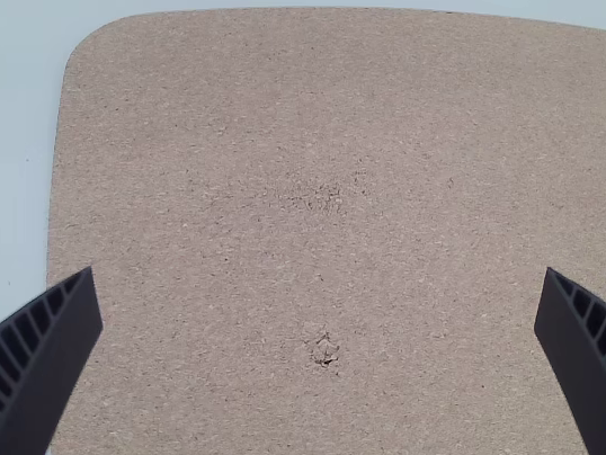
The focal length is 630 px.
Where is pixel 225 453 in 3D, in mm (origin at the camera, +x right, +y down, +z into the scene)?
(-32, 91, 234)

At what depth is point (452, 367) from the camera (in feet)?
0.843

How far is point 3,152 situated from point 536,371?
0.278m

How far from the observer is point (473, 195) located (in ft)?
0.954

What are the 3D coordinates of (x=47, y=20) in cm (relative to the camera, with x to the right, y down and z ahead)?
(-14.9, -11.9, 31.2)

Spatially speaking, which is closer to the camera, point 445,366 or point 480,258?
point 445,366

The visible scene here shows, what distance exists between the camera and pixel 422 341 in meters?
0.260

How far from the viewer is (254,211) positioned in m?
0.276

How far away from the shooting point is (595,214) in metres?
0.296

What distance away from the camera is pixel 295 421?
0.242 metres

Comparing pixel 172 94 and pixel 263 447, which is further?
pixel 172 94

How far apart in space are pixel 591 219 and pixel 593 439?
8.84 inches

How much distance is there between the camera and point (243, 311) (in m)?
0.257

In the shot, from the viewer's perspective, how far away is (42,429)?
3.77 inches

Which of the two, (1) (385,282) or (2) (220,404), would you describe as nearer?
(2) (220,404)

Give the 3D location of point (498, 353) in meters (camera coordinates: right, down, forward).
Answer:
(0.087, 0.056, 0.262)

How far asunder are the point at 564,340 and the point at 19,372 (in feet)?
0.340

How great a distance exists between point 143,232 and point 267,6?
14.8 cm

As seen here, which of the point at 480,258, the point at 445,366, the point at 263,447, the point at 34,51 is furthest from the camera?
the point at 34,51

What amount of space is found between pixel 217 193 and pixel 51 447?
0.138 metres

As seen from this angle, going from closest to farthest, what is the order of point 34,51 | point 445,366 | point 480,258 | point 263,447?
point 263,447 < point 445,366 < point 480,258 < point 34,51

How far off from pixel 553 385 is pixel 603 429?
18.1cm

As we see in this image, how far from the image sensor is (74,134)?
0.283 meters
